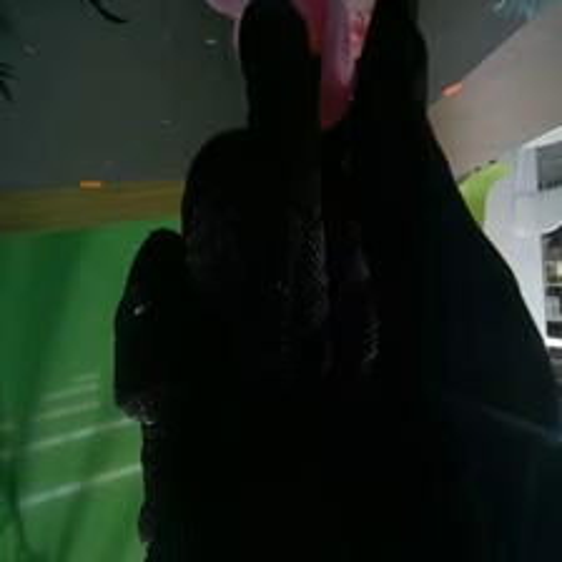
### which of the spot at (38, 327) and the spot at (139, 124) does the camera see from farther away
the spot at (38, 327)

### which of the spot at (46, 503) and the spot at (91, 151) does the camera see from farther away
the spot at (46, 503)

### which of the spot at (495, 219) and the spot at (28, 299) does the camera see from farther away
the spot at (495, 219)

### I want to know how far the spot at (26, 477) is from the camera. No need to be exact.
~108 cm

